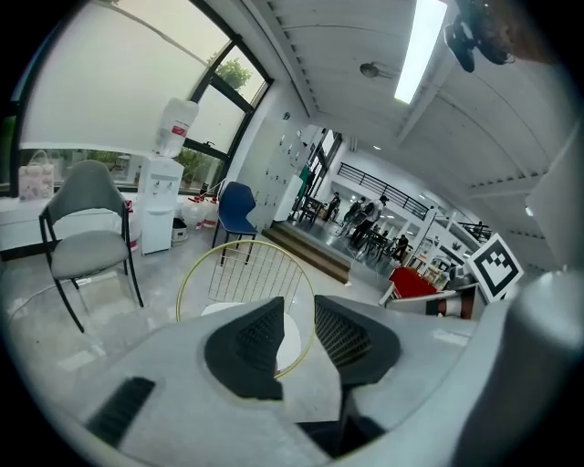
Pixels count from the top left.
- Can you tell how far the surface at x=380, y=245 is from the camera (m)?
- The surface at x=380, y=245 sits about 3.96 metres away.
- Distance, the surface at x=181, y=171 to the surface at x=380, y=245 (m)?
- ~4.83 metres
- Give me the range from the camera to the surface at x=323, y=243. I need it in m.
- The depth is 2.96 metres.
- Is the surface at x=181, y=171 located more distant from the camera compared to the surface at x=245, y=148?
- no
- Report the depth value at the surface at x=217, y=115. I need it in m.
- I'd say 1.31 metres.
- How far into the scene is the surface at x=347, y=190, counting from the camera (m)?
- It's about 5.15 metres away.
